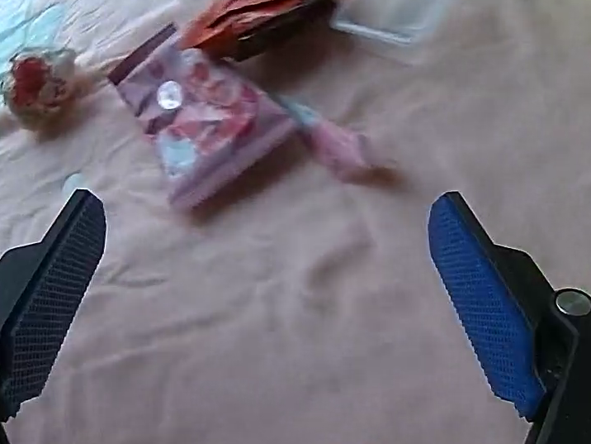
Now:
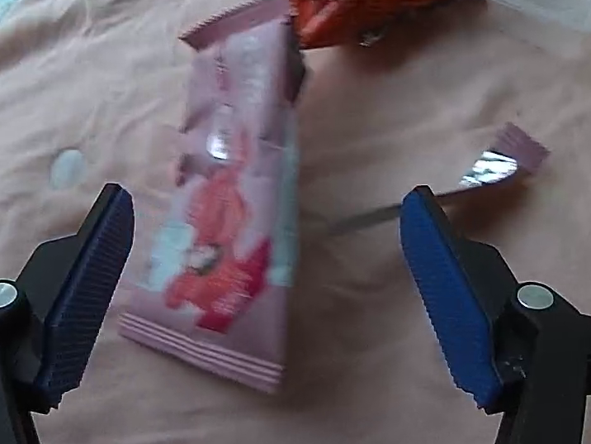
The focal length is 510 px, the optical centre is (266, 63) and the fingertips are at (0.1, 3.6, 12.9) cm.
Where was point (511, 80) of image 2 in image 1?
[372, 88]
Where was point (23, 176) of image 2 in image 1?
[42, 195]
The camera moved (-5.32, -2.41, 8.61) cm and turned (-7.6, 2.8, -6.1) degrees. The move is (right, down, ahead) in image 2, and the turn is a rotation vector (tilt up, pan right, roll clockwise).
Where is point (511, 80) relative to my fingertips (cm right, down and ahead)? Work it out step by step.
Same point in image 1: (372, 88)
Lens distortion: too large to triangulate
Depth ≈ 18.8 cm
Right of the camera ≈ 9.8 cm
Down from the camera ≈ 0.7 cm
Offset = (right, down, depth) − fingertips = (9.8, 0.7, 18.8) − (0.1, 3.6, 12.9) = (9.7, -2.9, 5.9) cm
If I closed now, would that point be between the fingertips? no
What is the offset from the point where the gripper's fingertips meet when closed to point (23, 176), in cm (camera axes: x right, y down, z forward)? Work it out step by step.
Same point in image 1: (42, 195)
Lens distortion: large, but it has little effect on this depth
Corrected for the turn = (42, 195) rotated by (7.6, -2.8, 6.1) degrees = (8, 102)
Shift in y = 102 − 176 = -74 px
Pixels from centre = 102 − 63 = 39 px
Depth = (focal length × move down − pixels from centre × move ahead) / shift = (510 × (-2.41) − 39 × 8.61) / (-74) = (-1229.1 − 335.79) / (-74) = -1564.89 / (-74) = 21.1 cm
Right of the camera ≈ -11.1 cm
Down from the camera ≈ 5.2 cm
Offset = (right, down, depth) − fingertips = (-11.1, 5.2, 21.1) − (0.1, 3.6, 12.9) = (-11.2, 1.6, 8.2) cm
If I closed now, would that point be between the fingertips? no
